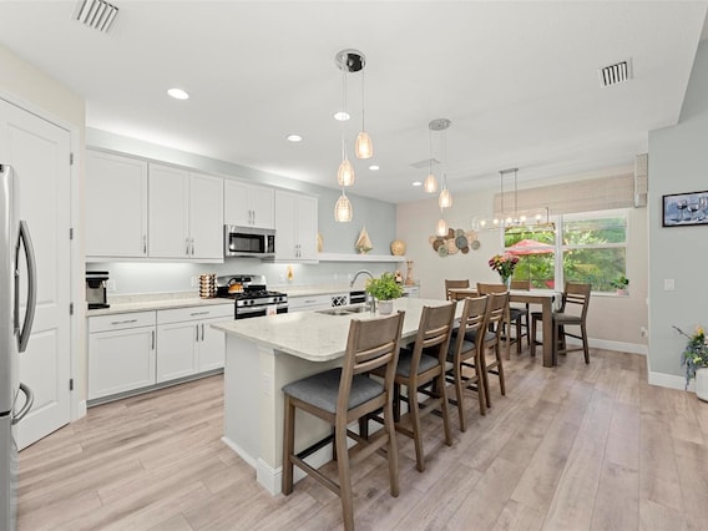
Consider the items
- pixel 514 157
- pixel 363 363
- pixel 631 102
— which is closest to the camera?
pixel 363 363

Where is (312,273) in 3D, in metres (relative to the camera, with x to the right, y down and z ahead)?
(-0.71, 0.14, 5.78)

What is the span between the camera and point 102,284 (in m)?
3.30

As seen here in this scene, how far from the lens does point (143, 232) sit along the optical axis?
352 cm

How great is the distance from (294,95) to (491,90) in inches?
61.7

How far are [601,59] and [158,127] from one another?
12.5ft

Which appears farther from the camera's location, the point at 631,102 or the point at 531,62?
the point at 631,102

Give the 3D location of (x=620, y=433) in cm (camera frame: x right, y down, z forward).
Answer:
(197, 124, 247)

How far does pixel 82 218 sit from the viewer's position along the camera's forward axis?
2.88 meters

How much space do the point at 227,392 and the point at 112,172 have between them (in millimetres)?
2478

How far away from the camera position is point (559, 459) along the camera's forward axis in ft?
7.05

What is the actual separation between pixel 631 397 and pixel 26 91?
217 inches

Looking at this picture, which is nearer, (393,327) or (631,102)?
(393,327)

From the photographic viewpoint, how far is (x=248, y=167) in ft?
15.7

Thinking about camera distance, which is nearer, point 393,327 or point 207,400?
point 393,327

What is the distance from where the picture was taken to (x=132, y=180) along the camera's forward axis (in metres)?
3.43

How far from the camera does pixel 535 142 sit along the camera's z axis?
3780mm

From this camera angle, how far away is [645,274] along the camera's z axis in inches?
178

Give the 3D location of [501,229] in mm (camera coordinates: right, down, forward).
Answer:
(2548, -611, 5778)

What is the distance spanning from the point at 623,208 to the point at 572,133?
6.54ft

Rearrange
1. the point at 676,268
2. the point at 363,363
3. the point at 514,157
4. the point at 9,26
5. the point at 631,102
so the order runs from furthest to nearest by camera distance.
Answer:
the point at 514,157 → the point at 676,268 → the point at 631,102 → the point at 9,26 → the point at 363,363

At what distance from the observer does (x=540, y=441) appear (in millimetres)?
2365

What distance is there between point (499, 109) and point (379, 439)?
2.82m
